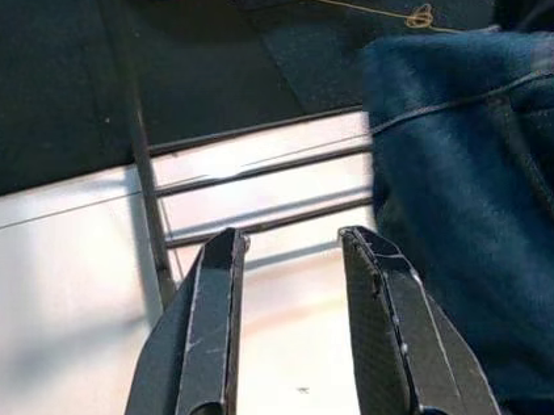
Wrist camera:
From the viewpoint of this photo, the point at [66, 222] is 101.0 cm away.
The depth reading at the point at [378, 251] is 9.3 cm.
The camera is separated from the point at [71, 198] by 104.4 cm.
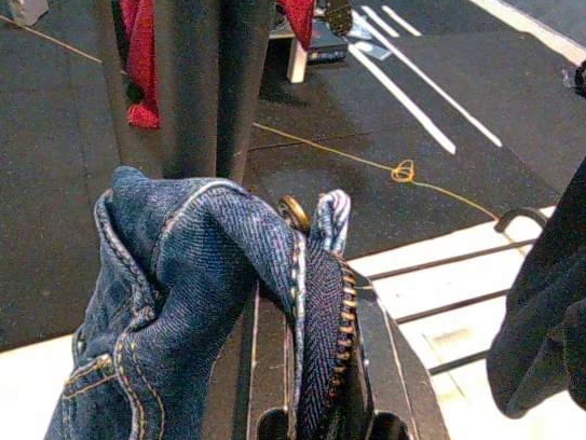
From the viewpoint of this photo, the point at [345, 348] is 7.5 cm away.
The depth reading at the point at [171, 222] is 10.8 cm.
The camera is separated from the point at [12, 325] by 84.1 cm.
